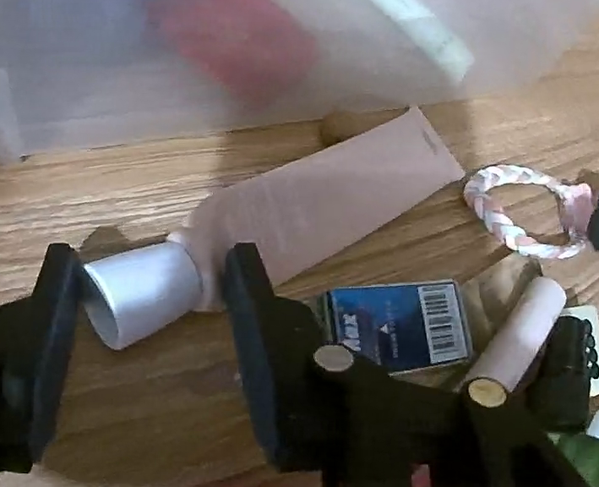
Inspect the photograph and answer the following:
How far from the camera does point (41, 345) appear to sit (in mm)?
79

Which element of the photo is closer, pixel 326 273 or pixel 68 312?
pixel 68 312

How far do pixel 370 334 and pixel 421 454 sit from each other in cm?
6.9

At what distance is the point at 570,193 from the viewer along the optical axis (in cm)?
21.1

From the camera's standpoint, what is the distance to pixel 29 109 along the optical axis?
110 millimetres

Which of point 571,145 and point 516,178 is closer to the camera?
point 516,178

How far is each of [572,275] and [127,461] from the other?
0.602 feet

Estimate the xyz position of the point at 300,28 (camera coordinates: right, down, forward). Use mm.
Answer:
(2, -54, 125)

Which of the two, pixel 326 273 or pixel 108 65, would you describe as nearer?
pixel 108 65

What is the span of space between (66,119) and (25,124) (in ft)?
0.04

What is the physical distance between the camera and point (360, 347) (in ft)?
0.47

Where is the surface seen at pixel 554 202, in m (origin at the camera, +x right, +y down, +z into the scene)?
(0.118, -0.012, 0.218)

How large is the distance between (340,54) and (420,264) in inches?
2.91

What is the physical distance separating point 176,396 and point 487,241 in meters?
0.13

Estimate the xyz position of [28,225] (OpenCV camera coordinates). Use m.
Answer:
(-0.073, -0.003, 0.127)

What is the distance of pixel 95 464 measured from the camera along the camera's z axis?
0.367ft

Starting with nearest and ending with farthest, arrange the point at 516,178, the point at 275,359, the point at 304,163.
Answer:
the point at 275,359 → the point at 304,163 → the point at 516,178

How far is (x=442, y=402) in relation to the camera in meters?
0.08

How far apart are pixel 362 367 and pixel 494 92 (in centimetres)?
18.7

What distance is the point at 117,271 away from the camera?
10.9cm

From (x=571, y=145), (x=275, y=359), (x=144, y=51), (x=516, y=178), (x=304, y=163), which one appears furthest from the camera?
(x=571, y=145)

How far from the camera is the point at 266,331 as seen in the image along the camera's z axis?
0.10 metres

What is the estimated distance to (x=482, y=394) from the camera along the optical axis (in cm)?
8.1
